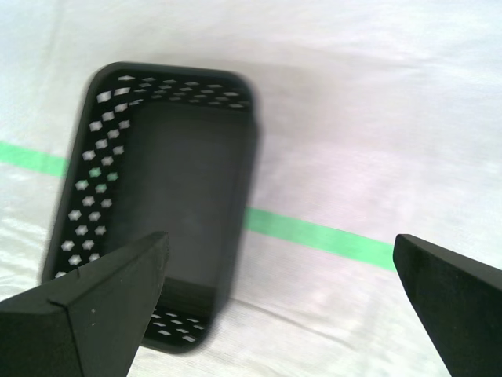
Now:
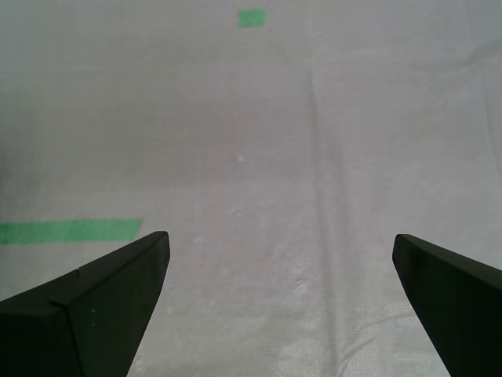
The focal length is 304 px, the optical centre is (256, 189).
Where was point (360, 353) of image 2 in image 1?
out of view
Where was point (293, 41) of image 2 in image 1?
out of view
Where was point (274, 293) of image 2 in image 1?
out of view
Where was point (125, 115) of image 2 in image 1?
[423, 124]
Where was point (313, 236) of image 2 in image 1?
out of view
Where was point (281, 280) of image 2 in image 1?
out of view
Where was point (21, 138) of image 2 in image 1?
[300, 123]
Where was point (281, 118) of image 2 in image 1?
out of view
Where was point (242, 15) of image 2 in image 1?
out of view
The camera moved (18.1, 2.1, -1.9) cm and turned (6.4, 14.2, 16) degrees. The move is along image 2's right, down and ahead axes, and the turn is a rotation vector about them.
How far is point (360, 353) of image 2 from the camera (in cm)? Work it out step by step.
Same point in image 1: out of view, so can't triangulate
Depth by eye: about 25.5 cm
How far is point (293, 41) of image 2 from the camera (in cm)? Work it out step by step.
Same point in image 1: out of view, so can't triangulate
Depth by eye: about 31.3 cm
